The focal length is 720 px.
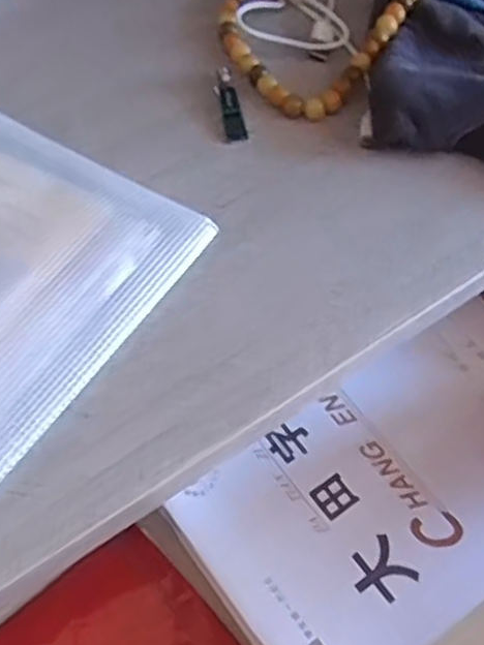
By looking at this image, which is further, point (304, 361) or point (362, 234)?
point (362, 234)

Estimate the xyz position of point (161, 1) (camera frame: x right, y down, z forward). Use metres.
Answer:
(-0.052, -0.206, 0.480)

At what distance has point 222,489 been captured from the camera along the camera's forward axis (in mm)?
406

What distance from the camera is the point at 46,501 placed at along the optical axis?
291 millimetres

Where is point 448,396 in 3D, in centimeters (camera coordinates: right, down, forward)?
(13.0, 4.7, 45.0)

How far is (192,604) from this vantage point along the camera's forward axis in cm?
37.9

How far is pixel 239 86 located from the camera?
433 millimetres

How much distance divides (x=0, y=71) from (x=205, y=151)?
0.134 m

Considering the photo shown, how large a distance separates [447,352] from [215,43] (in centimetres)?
24.2

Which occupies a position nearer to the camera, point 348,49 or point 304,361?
point 304,361

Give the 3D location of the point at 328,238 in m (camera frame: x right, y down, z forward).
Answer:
(0.045, -0.043, 0.375)

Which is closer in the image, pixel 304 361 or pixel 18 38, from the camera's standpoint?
pixel 304 361

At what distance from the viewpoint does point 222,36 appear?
0.457 m

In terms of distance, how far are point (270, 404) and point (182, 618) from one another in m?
0.139

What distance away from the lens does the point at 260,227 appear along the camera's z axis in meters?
0.378

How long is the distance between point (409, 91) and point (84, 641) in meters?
0.339

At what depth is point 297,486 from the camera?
413mm

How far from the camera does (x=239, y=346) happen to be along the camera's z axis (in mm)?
337

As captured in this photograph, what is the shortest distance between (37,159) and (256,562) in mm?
246

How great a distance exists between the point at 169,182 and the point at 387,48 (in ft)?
0.522

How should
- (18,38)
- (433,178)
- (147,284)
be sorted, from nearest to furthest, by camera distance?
1. (147,284)
2. (433,178)
3. (18,38)

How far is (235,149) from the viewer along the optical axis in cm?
40.9

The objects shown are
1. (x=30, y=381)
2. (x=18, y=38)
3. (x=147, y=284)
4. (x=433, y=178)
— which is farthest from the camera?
(x=18, y=38)
